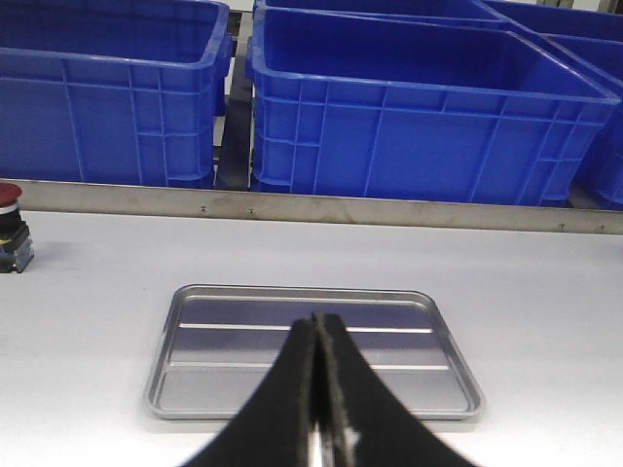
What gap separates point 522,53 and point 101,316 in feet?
2.340

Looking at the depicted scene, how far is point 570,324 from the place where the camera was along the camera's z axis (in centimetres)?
45.4

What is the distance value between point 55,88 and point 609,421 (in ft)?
1.879

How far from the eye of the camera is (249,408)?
3.01 inches

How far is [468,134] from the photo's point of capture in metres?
0.557

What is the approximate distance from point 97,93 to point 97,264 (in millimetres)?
177

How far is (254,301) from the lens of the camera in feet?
1.433

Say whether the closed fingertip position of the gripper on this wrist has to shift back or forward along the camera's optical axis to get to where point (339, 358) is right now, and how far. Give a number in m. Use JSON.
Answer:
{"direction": "back", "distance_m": 0.026}

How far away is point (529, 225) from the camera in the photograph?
24.55 inches

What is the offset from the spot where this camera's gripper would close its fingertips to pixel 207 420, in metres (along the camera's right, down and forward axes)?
(-0.069, 0.098, 0.200)

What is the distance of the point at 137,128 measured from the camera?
52.5 centimetres

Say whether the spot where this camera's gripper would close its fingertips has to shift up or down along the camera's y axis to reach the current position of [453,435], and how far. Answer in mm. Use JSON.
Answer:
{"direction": "down", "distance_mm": 112}

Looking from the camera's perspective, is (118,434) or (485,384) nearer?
(118,434)

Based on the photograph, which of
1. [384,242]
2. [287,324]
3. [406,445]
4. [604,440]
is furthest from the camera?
[384,242]

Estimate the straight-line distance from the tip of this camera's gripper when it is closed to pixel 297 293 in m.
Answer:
0.331

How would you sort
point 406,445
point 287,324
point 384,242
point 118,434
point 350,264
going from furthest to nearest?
point 384,242 → point 350,264 → point 287,324 → point 118,434 → point 406,445

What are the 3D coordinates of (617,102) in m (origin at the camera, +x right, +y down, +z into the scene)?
(0.346, -0.134, 0.540)

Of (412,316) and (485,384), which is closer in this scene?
(485,384)

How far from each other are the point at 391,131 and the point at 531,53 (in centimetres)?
34.5

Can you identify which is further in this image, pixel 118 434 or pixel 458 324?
pixel 458 324

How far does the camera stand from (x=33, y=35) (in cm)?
74.2

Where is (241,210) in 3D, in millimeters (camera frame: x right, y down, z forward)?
(-81, -14, 583)

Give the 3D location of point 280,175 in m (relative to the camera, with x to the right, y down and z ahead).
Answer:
(-0.033, -0.056, 0.575)

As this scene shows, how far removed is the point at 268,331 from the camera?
40.0 centimetres

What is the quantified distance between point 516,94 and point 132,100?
414 mm

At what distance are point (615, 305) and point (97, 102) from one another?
1.876 ft

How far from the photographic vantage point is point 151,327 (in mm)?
396
